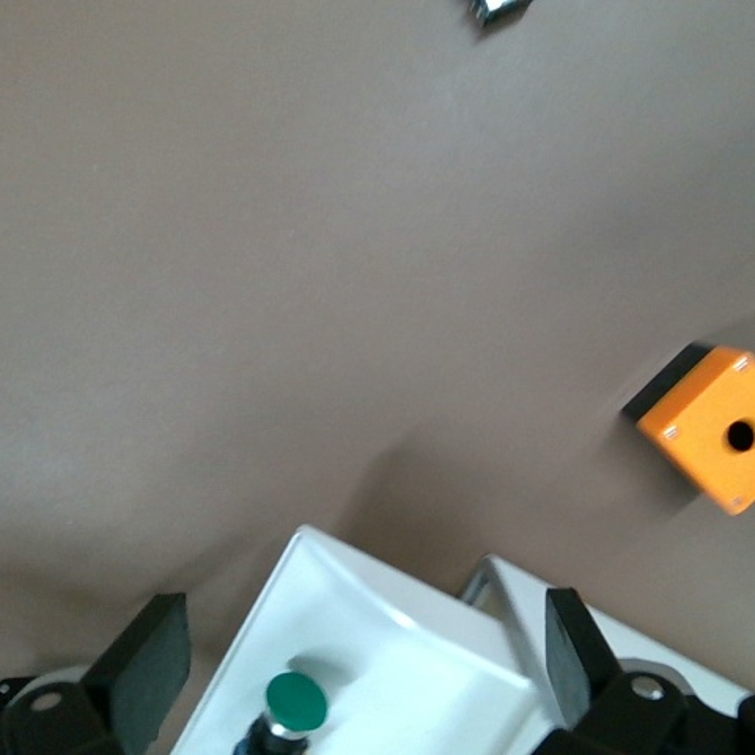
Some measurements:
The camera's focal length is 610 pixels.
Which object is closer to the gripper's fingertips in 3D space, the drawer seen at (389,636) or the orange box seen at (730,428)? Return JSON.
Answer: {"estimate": "drawer"}
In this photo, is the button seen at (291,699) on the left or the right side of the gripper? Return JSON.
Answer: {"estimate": "left"}
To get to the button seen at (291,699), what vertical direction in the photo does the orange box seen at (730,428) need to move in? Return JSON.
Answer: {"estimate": "down"}
